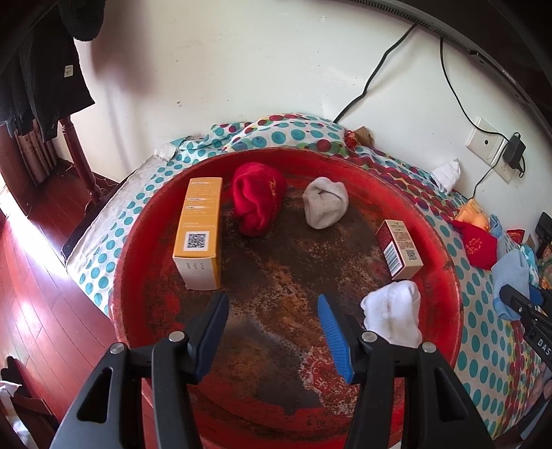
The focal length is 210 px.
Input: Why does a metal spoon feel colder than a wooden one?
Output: Metal conducts heat away from your hand faster than wood does.
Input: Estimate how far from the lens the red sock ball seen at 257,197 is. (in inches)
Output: 6.4 in
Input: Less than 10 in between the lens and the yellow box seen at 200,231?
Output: Yes
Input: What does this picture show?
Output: A gripper is held over a worn round red tray containing two boxes and several bundles of cloth, on a table with a dotted cover.
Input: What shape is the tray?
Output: The tray is round.
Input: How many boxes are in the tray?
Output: Two boxes
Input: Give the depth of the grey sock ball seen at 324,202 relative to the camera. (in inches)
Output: 8.4 in
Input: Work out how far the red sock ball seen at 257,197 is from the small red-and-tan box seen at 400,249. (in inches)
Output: 6.1 in
